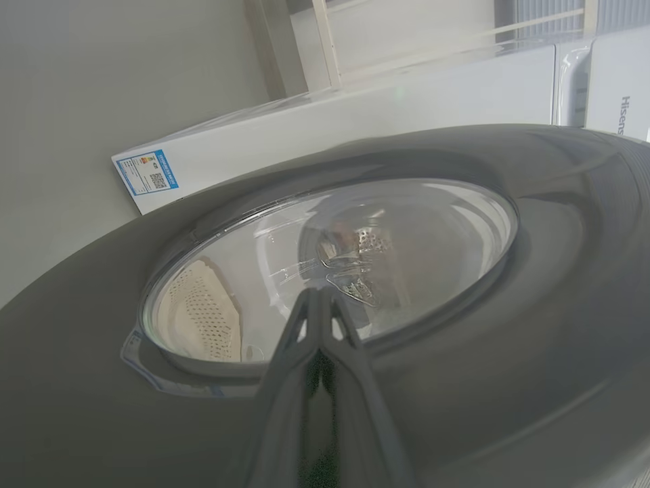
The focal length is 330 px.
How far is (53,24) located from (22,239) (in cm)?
34.5

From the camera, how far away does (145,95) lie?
0.638 m

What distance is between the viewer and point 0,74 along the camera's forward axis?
42.5cm

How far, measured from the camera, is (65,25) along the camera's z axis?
507mm

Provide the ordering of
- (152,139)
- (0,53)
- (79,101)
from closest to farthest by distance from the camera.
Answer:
(0,53) < (79,101) < (152,139)

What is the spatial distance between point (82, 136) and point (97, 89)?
3.77 inches

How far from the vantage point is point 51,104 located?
0.485 meters

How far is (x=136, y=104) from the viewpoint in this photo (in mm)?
621

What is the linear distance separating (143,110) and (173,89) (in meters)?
0.109

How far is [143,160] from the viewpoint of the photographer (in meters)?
0.592

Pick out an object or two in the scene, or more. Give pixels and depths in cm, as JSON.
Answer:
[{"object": "blue label", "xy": [147, 171], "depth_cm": 60.2}]

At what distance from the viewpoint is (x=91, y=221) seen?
52.7 cm

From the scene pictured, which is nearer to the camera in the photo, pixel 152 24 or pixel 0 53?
pixel 0 53

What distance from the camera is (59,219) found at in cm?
48.4

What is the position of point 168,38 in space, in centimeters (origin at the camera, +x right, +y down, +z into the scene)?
(-33.9, -44.7, 69.9)

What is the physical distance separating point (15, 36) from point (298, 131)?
42.8 centimetres

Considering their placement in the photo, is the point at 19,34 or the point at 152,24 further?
the point at 152,24

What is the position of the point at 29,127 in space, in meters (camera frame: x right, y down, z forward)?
(-0.422, -0.167, 0.456)
